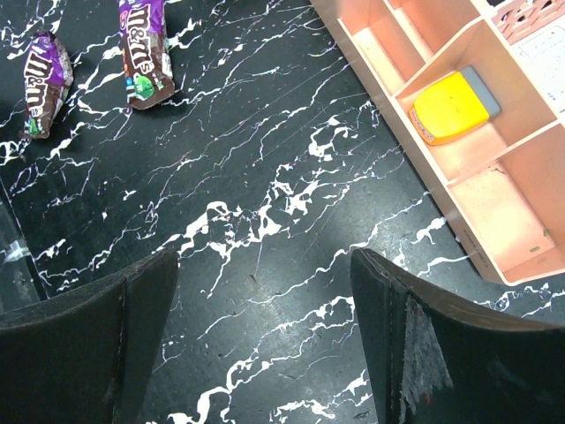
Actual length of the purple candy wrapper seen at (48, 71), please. 11.1 centimetres
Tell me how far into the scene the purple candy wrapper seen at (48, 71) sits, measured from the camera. 37.0 centimetres
